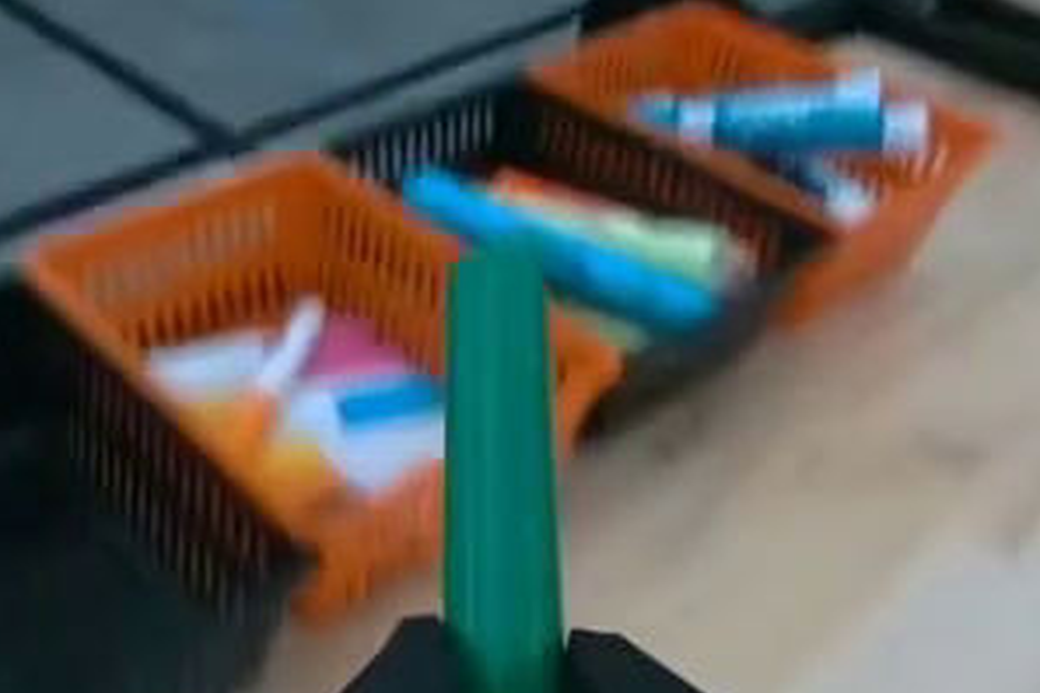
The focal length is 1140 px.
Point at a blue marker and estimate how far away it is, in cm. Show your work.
Position in the image: (593, 274)
Opposite edges: (404, 187), (701, 320)
Size in pixels = √((701 − 404)² + (320 − 187)²) = 325 px
Physical size ≈ 11.3 cm
Distance = focal length × physical size ÷ size in pixels = 1140 × 11.3 ÷ 325 = 39.6 cm
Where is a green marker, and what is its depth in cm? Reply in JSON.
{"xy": [498, 495], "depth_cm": 10.6}
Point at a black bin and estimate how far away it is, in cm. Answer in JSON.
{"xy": [8, 575], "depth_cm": 32.4}
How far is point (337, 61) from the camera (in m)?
2.55
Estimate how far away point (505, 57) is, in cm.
259.9
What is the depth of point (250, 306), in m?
0.40
